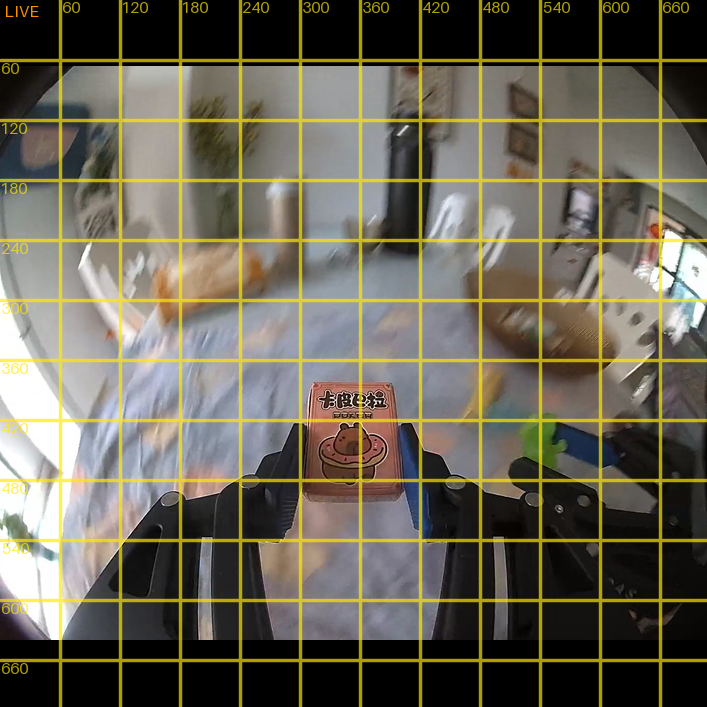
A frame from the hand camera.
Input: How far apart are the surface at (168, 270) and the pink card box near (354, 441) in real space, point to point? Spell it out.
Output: forty-four centimetres
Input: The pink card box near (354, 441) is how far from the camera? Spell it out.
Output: eleven centimetres
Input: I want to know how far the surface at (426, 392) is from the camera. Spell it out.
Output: twenty-seven centimetres
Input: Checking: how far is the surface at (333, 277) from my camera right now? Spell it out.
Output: fifty centimetres
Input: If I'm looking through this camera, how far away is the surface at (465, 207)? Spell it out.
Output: seventy-nine centimetres
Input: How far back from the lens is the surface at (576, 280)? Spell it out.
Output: three hundred three centimetres
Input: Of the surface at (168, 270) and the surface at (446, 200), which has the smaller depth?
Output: the surface at (168, 270)
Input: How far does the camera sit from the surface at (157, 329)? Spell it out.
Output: thirty-five centimetres
